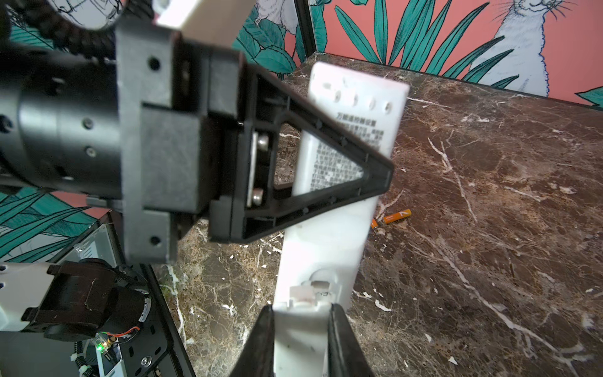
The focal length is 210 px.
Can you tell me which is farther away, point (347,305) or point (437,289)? Point (437,289) is further away.
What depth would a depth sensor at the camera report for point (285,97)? That's 82 mm.
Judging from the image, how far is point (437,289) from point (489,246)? Approximately 94 mm.
